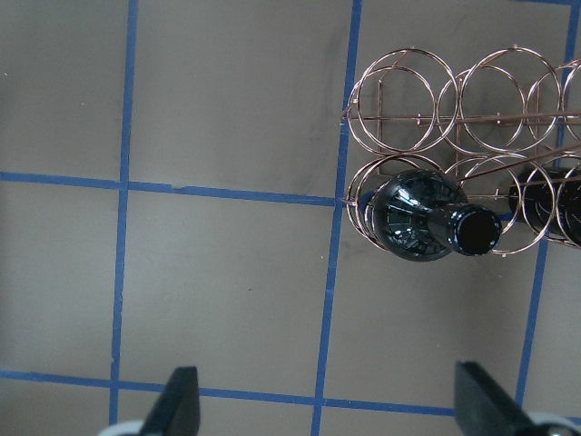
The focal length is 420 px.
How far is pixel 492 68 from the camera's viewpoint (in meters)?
0.441

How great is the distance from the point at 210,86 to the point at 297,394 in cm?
37.1

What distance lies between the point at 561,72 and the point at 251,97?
1.125 feet

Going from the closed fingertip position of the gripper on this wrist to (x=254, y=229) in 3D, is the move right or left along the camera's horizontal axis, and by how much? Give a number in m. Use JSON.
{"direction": "left", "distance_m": 0.058}

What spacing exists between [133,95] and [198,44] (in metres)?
0.092

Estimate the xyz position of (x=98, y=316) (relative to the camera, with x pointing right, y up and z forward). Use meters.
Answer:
(-0.232, -0.119, 0.492)

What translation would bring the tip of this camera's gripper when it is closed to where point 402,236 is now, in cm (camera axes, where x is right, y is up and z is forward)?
(6.8, 4.4, 14.8)

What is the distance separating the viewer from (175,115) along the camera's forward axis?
46.8cm

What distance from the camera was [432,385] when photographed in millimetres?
498

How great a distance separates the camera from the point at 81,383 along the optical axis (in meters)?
0.502

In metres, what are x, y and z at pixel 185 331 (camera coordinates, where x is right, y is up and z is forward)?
(-0.129, -0.137, 0.493)

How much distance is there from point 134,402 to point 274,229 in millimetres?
270

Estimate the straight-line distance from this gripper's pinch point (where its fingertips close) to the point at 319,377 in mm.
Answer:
364

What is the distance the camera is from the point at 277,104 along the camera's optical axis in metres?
0.466

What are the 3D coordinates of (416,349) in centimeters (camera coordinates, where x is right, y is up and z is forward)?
(14.2, -15.8, 49.4)

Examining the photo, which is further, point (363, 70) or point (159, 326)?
point (159, 326)

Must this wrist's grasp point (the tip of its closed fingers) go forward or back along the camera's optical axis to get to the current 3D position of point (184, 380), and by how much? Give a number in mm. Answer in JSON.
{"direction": "back", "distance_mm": 28}

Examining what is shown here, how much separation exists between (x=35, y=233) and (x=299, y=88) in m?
0.344

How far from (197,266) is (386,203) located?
0.258 meters

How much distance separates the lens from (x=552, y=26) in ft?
1.496

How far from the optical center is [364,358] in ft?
1.626

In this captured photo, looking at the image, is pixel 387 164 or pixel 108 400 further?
pixel 108 400

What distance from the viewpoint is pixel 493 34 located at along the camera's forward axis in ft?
1.500

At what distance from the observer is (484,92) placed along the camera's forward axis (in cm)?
46.3
